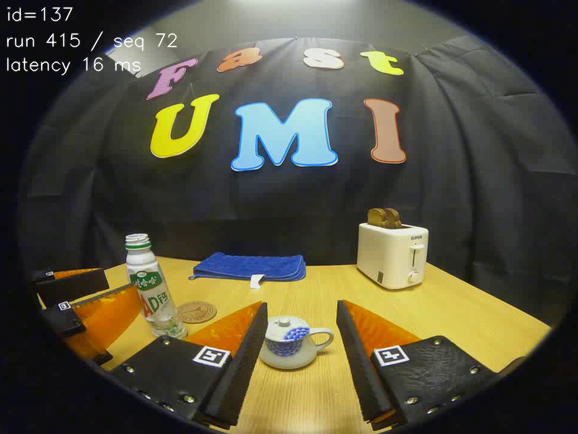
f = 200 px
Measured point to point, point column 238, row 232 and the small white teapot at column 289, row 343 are 20 inches apart.
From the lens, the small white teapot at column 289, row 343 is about 6 inches away.
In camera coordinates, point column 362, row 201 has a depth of 24 inches.
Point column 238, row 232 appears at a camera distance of 25 inches.
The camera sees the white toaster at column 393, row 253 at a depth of 14 inches.
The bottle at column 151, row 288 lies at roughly 7 inches from the camera.
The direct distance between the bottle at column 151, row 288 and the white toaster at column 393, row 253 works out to 17 inches.
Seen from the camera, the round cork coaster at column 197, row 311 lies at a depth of 11 inches.
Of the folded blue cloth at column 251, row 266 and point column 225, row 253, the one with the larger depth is point column 225, row 253.
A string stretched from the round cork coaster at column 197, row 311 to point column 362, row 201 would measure 23 inches.
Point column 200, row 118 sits 23 inches from the camera.
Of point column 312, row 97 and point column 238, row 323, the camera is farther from point column 312, row 97.
